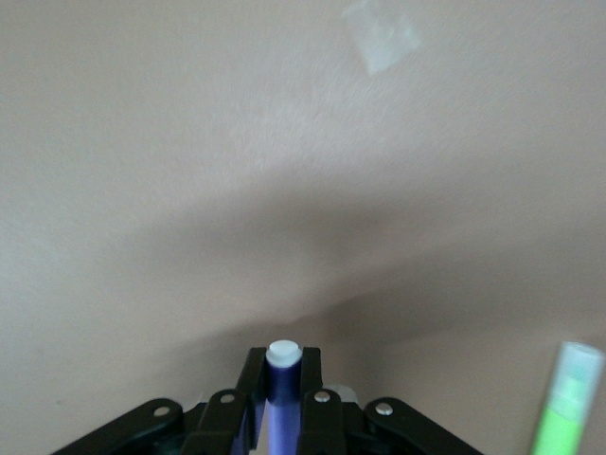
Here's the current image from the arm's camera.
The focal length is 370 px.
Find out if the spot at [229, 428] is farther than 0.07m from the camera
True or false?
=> true
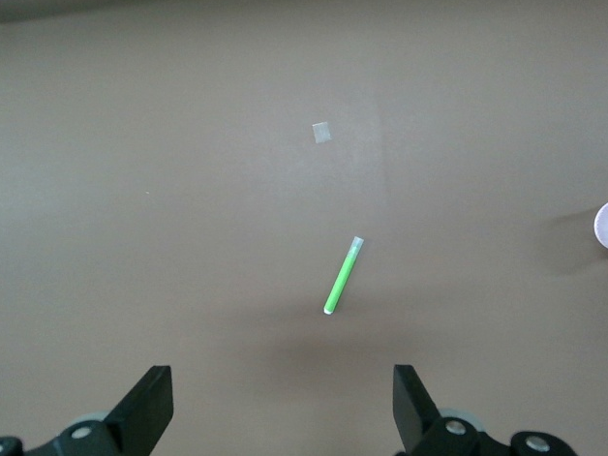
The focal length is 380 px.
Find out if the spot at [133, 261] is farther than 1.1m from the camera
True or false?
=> false
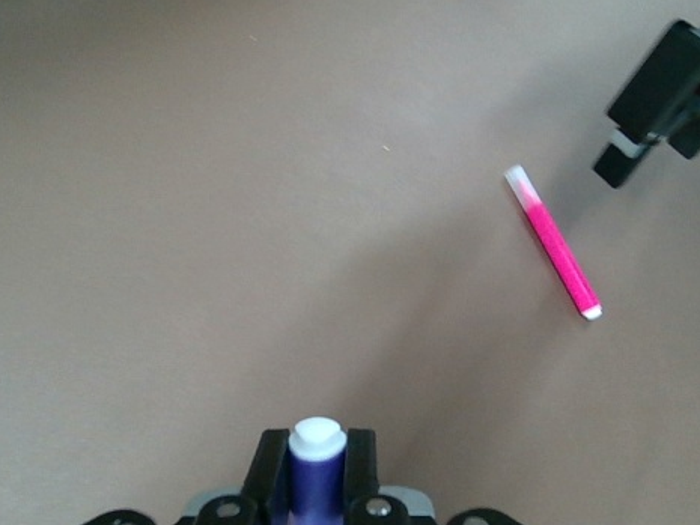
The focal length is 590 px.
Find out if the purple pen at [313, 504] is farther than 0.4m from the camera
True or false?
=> false
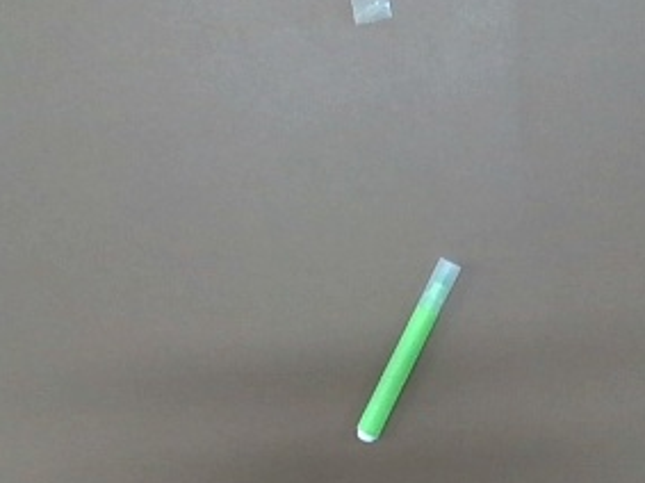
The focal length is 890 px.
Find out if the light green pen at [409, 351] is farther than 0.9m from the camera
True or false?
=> false
